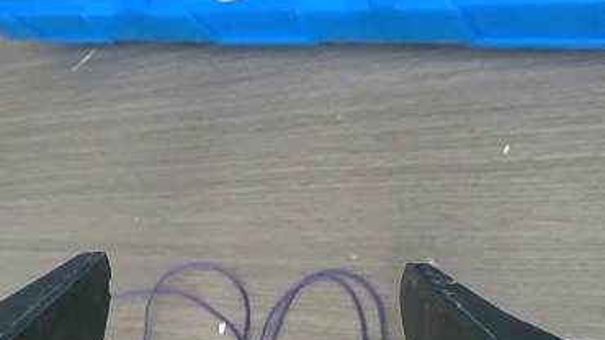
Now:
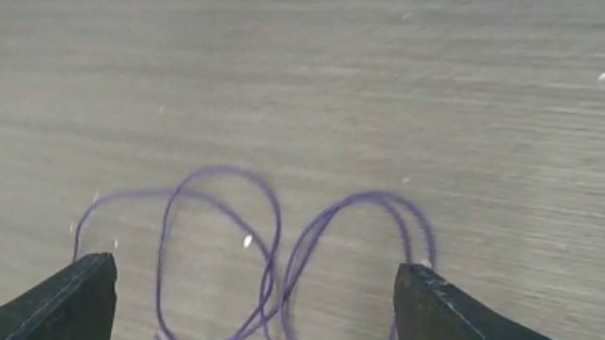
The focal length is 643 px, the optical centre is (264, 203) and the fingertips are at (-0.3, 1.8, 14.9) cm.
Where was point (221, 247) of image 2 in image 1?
[199, 337]
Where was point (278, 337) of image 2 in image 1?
out of view
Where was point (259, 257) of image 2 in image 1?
out of view
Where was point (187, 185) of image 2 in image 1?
[163, 284]
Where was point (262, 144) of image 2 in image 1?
[226, 240]
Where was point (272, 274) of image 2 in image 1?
out of view
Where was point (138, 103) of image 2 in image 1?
[115, 216]
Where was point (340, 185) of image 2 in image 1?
[298, 268]
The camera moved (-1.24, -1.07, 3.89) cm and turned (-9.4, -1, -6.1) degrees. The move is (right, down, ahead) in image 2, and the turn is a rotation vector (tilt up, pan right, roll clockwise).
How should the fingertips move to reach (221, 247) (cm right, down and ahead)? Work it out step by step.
In image 1: (199, 337)
Lens distortion: small
Corrected for the turn = (199, 337) rotated by (9.4, 1, 6.1) degrees = (203, 223)
Disparity in y = 223 - 247 = -24 px
Pixels from centre = 223 - 203 = 20 px
Depth = (focal length * move down - pixels from centre * move ahead) / disparity = (643 * (-1.07) - 20 * 3.89) / (-24) = (-688.01 - 77.8) / (-24) = -765.81 / (-24) = 31.9 cm
Right of the camera = (x - centre x) * depth / focal length = (221 - 264) * 31.9 / 643 = -2.1 cm
Down from the camera = (y - centre y) * depth / focal length = (247 - 203) * 31.9 / 643 = 2.2 cm
From the fingertips = (right, down, depth) - fingertips = (-2.1, 2.2, 31.9) - (-0.3, 1.8, 14.9) = (-1.8, 0.4, 17.0) cm
If I closed now, would that point be between the fingertips? no
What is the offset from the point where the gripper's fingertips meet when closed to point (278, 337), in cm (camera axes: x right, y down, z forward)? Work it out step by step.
In image 1: out of view, so can't triangulate
Depth ~ 29.7 cm
Right of the camera = (x - centre x) * depth / focal length = (278 - 264) * 29.7 / 643 = 0.6 cm
Down from the camera = (y - centre y) * depth / focal length = (337 - 203) * 29.7 / 643 = 6.2 cm
From the fingertips = (right, down, depth) - fingertips = (0.6, 6.2, 29.7) - (-0.3, 1.8, 14.9) = (0.9, 4.4, 14.8) cm
If I closed now, would that point be between the fingertips? no
